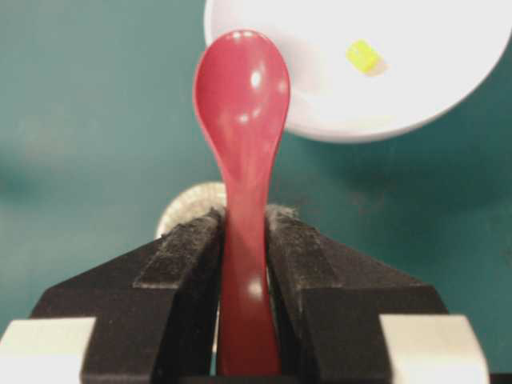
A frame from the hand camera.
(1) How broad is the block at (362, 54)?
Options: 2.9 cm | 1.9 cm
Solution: 1.9 cm
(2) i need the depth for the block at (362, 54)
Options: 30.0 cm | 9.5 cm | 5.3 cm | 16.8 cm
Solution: 30.0 cm
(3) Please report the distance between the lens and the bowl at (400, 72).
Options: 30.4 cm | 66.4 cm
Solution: 30.4 cm
